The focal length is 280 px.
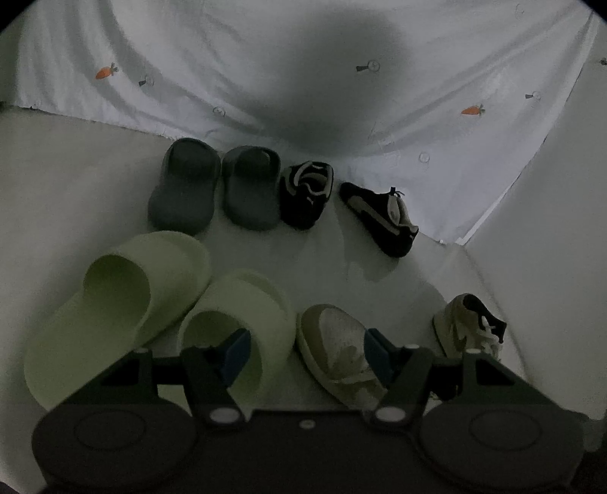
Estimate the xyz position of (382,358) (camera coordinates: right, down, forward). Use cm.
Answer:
(3.0, 4.0, 11.1)

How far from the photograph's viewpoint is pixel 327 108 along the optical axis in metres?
0.560

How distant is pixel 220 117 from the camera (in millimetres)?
553

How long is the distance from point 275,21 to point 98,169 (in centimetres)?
43.7

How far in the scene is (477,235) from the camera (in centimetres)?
79.2

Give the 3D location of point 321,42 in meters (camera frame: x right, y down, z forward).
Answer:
(0.023, -0.447, 0.443)

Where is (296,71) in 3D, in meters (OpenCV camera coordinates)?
(-0.027, -0.401, 0.491)

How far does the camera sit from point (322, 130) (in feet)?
1.969

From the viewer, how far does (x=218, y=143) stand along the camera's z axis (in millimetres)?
595

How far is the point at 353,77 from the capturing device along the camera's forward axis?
505 millimetres

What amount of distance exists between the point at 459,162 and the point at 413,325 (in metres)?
0.479

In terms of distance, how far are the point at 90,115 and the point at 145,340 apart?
0.635 m

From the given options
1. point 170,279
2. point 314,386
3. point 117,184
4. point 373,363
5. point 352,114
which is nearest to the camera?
point 373,363

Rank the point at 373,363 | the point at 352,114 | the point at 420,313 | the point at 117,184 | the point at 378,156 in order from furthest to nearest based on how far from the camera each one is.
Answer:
the point at 378,156
the point at 352,114
the point at 420,313
the point at 117,184
the point at 373,363

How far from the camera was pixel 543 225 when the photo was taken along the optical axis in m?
0.561

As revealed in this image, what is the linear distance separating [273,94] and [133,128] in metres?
0.341

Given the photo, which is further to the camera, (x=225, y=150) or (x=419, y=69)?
(x=225, y=150)

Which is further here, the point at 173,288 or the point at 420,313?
the point at 420,313

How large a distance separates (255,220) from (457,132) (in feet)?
1.835

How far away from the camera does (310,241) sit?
485mm

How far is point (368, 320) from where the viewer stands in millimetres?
408

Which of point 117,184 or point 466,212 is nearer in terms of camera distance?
point 117,184

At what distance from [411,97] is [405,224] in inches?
12.05
